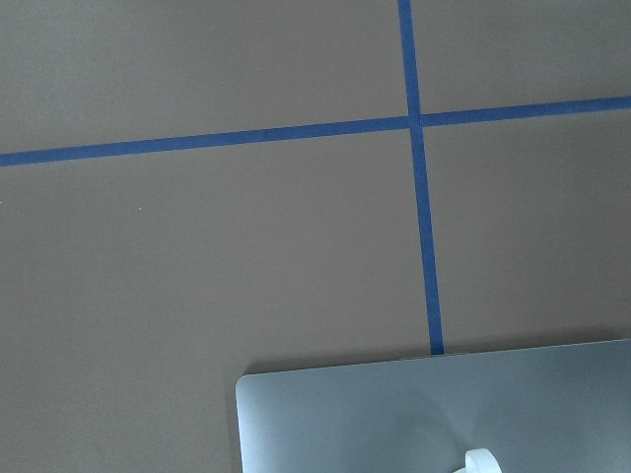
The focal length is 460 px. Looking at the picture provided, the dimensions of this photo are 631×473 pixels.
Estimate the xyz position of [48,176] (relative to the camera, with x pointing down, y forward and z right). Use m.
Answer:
(-0.050, 0.369, -0.215)

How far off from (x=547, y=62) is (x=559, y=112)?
41mm

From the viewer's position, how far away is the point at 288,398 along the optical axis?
351 millimetres

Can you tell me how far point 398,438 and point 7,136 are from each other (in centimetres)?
39.2

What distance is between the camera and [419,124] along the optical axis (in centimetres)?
36.2

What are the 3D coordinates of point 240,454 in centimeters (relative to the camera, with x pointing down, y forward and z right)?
(17.0, 35.9, -5.9)

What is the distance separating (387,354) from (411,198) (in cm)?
12.3

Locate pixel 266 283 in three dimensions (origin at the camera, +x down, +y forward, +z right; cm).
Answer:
(3.6, 36.2, -3.9)

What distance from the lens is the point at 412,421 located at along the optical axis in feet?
1.14

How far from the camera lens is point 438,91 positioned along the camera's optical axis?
362 millimetres

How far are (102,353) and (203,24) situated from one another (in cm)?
27.6

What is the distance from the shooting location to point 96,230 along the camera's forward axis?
1.203 ft

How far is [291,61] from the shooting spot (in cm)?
36.5

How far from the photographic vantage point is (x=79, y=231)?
1.204 feet

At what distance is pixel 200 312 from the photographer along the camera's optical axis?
36.3 centimetres

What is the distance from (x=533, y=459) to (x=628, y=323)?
128mm

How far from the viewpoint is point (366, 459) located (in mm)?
347

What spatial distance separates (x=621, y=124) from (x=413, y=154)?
0.16 meters
